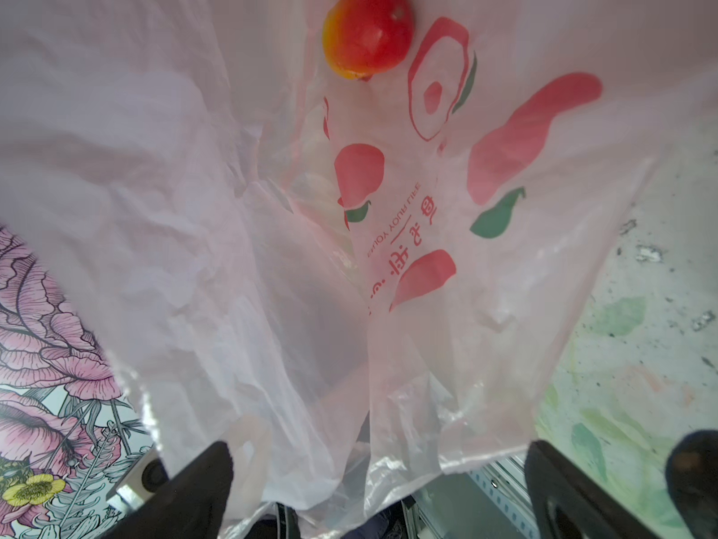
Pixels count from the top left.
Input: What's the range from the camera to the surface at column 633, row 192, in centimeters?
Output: Approximately 13.5 centimeters.
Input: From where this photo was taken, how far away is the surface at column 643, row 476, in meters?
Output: Approximately 0.183 meters.
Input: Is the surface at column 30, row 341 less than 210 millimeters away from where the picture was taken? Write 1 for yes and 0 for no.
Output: 0
